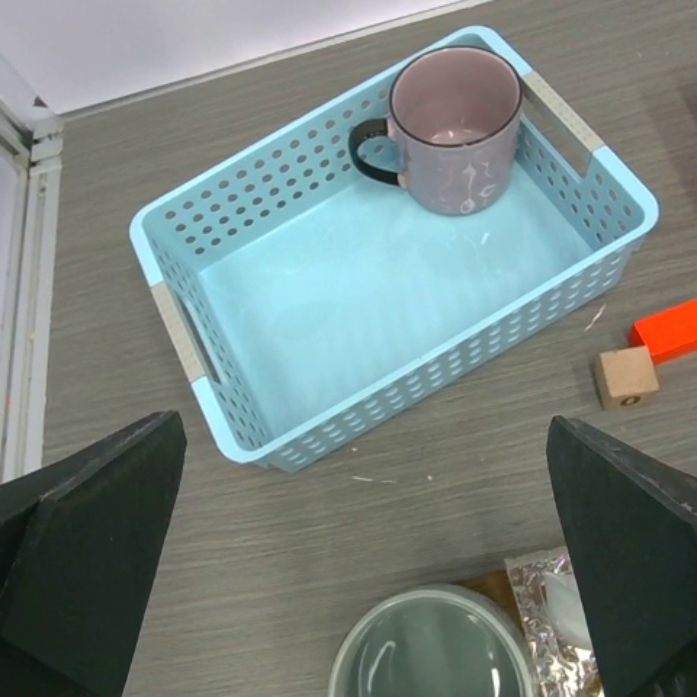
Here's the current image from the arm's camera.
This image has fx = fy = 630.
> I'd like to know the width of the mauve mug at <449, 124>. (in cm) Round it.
Close to 10 cm.
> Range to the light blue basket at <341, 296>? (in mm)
Its depth is about 478 mm.
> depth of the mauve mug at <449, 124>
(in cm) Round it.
Approximately 47 cm.
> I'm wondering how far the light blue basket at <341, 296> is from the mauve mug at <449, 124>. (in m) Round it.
roughly 0.15 m
